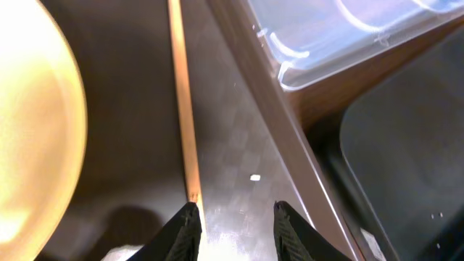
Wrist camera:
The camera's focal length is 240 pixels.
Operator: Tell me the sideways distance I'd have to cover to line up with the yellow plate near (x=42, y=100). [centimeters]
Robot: That's 9.3cm to the left.
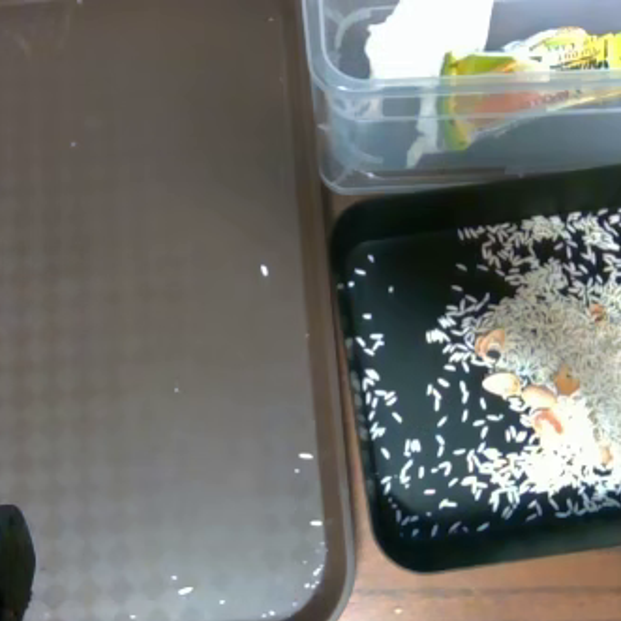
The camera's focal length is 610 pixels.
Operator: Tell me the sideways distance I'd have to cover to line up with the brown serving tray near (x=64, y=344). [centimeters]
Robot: That's 14.5cm to the left.
